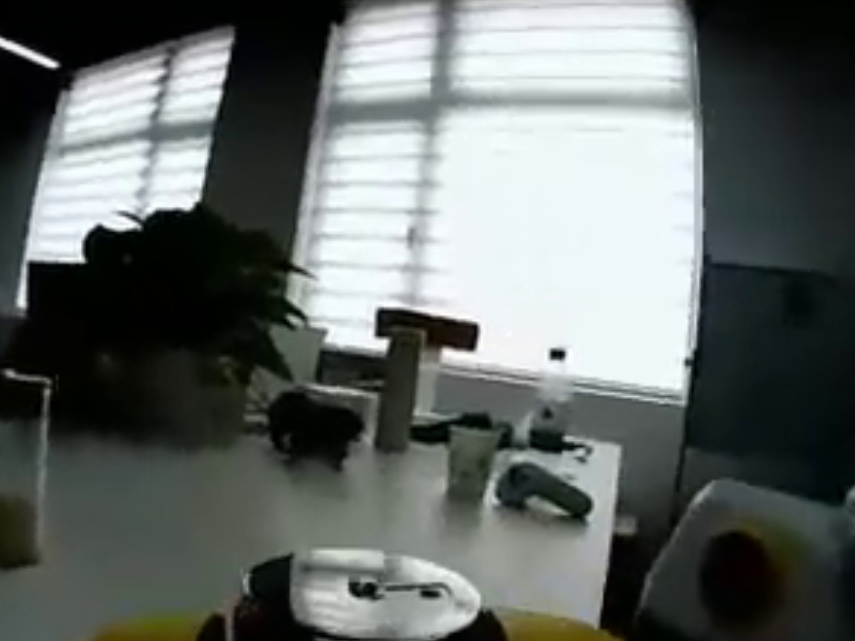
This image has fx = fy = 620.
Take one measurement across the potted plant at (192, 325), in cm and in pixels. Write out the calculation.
True size ≈ 33.8 cm
Edges: (98, 339), (301, 310)
Size in pixels = √((301 - 98)² + (339 - 310)²) = 205 px
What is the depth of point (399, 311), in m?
1.927
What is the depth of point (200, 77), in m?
3.259
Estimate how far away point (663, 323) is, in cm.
202.2
